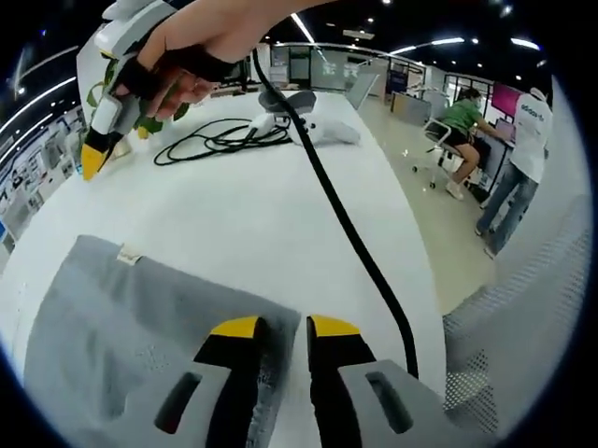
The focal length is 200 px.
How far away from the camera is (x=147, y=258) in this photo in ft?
0.523

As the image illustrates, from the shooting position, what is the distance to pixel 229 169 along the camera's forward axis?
0.923 ft

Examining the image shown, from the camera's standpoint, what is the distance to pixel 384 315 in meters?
0.124

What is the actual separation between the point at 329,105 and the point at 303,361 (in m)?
0.875

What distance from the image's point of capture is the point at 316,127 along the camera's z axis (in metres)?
0.323

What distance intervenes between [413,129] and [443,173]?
2.352 m

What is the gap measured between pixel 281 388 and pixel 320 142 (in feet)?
1.256

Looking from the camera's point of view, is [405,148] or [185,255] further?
[405,148]

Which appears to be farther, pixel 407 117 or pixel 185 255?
pixel 407 117

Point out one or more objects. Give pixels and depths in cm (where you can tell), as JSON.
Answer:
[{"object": "small label", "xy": [125, 253], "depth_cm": 16.2}, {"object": "black cable", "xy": [354, 242]}, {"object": "cable coil", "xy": [215, 142]}, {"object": "white table", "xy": [234, 215], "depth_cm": 20.5}, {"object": "mesh chair", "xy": [533, 337]}, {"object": "grey towel", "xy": [112, 326]}]

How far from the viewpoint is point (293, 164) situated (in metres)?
0.287

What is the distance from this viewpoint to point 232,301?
13.5 centimetres

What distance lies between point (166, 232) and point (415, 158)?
9.813 ft

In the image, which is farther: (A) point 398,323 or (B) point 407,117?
(B) point 407,117

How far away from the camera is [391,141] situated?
8.980ft

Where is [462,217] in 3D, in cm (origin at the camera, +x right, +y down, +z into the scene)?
(169.3, -11.3, 143.2)

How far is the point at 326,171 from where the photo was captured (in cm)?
27.4

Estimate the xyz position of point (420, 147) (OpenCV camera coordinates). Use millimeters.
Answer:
(2157, -1355, 2635)
